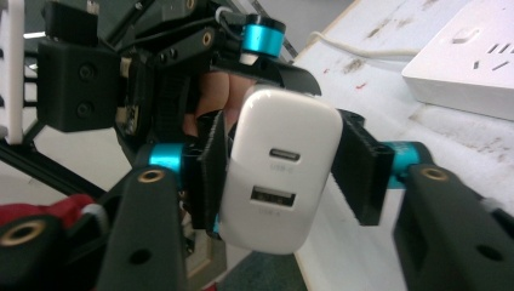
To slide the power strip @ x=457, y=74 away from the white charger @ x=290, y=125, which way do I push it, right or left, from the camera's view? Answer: right
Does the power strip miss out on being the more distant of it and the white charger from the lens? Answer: no
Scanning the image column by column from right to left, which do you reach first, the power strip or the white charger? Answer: the power strip
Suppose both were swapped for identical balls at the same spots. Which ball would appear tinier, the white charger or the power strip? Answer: the power strip
